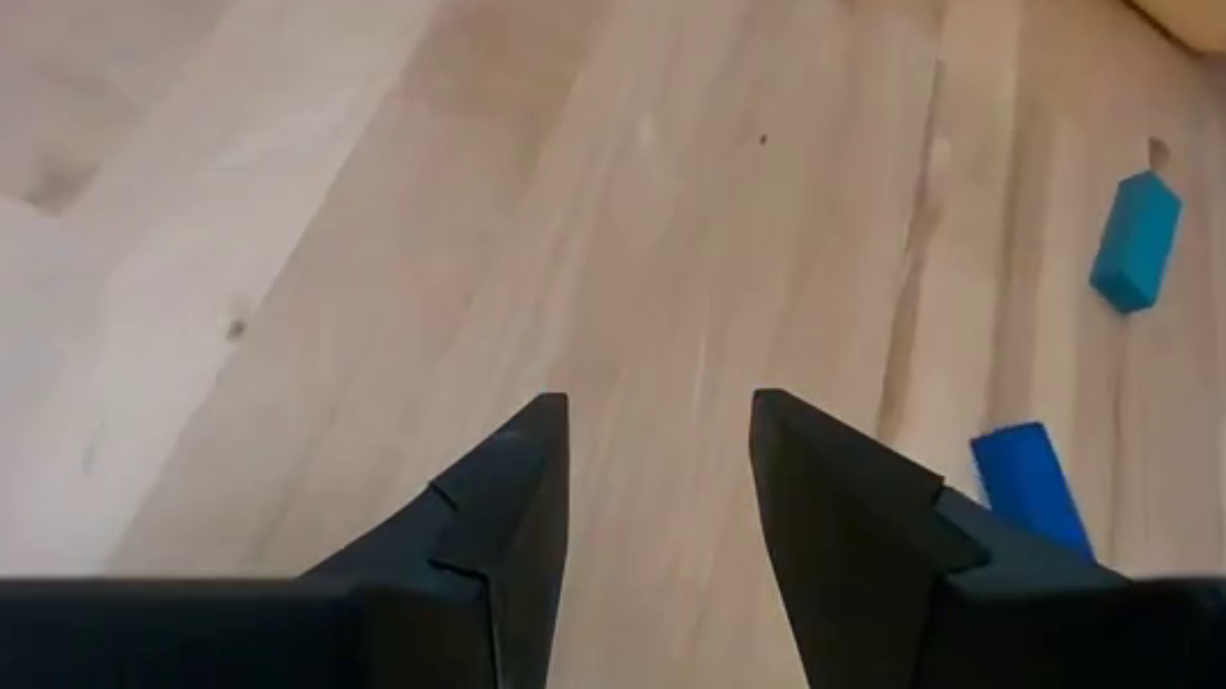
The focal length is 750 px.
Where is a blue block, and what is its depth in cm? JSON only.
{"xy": [1126, 279], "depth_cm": 31.3}
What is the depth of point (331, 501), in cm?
17.4
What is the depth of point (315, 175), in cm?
19.5
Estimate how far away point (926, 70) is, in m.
0.32
